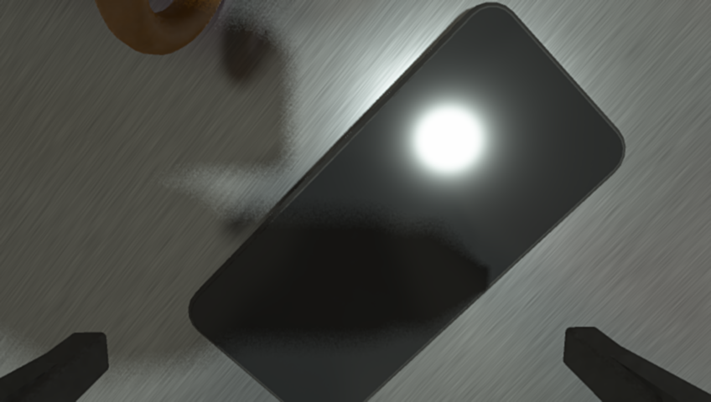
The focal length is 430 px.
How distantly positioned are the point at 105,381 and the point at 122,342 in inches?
0.70

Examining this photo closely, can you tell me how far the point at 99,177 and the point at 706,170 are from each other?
0.214 meters

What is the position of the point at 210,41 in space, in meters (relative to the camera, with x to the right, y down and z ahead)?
(-0.048, -0.053, 0.142)

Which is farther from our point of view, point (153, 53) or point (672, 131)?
point (672, 131)

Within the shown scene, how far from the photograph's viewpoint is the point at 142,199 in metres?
0.151

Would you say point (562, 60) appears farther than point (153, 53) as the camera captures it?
Yes

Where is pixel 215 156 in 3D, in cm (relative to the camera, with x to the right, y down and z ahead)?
(-4.9, -1.6, 14.9)

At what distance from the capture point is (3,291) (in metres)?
0.156

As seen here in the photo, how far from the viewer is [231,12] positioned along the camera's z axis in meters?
0.141

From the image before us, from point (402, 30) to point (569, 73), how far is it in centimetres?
5.9

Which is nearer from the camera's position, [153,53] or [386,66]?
[153,53]

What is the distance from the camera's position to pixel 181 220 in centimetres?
15.3

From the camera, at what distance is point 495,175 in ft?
0.469

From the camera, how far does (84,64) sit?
0.469 ft

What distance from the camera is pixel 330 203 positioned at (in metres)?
0.144

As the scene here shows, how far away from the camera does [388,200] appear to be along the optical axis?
0.472 ft

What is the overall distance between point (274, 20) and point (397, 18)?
0.041m
